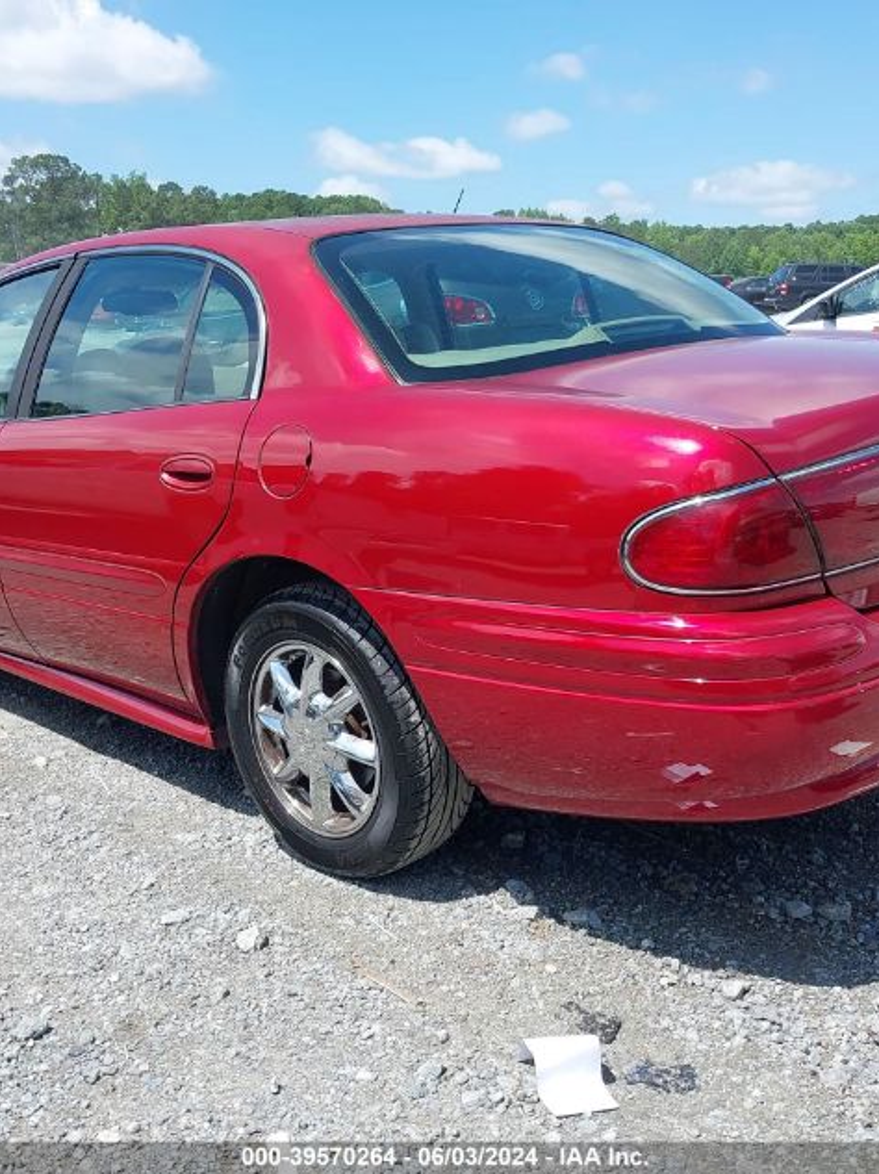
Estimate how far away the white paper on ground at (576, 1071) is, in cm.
234.8
